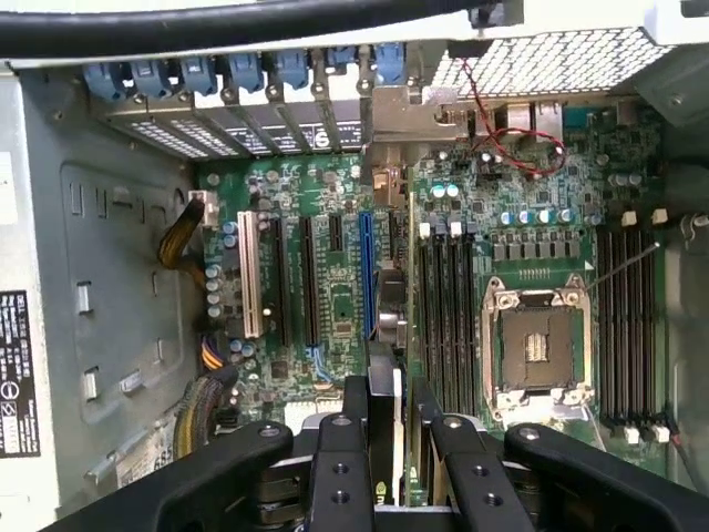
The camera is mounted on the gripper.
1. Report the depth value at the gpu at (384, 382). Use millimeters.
136 mm
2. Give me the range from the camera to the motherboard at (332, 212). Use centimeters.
30.7 cm
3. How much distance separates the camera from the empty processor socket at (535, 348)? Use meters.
0.305 m
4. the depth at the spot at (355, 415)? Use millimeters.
116 mm
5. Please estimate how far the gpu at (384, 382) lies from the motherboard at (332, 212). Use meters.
0.189 m
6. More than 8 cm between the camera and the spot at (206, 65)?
yep
